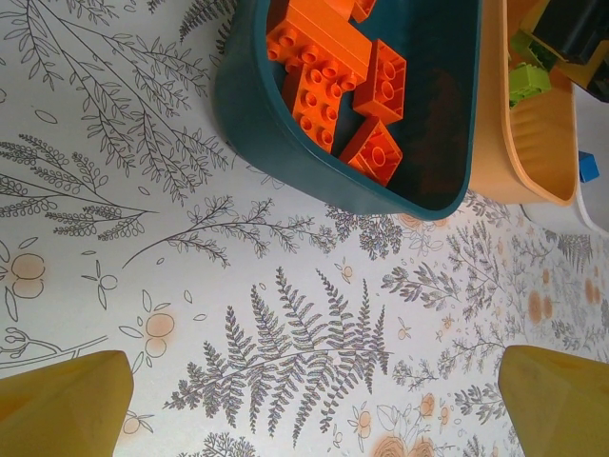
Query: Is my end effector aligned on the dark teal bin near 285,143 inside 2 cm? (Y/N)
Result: N
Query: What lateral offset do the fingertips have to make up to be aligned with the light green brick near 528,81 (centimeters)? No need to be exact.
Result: 20 cm right
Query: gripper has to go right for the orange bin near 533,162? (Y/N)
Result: Y
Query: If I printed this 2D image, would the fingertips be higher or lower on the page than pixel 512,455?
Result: Higher
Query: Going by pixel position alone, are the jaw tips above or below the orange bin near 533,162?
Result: Below
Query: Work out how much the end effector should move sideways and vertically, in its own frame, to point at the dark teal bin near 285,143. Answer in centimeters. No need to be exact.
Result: 1 cm left and 4 cm up
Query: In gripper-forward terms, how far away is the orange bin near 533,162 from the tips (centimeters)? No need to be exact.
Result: Approx. 33 cm
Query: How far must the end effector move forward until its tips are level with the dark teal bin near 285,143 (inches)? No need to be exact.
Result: Approx. 3 in
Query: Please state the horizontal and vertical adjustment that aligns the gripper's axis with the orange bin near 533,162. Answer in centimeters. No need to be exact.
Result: 25 cm right and 4 cm down
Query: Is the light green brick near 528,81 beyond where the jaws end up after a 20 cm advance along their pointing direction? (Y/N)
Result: Y
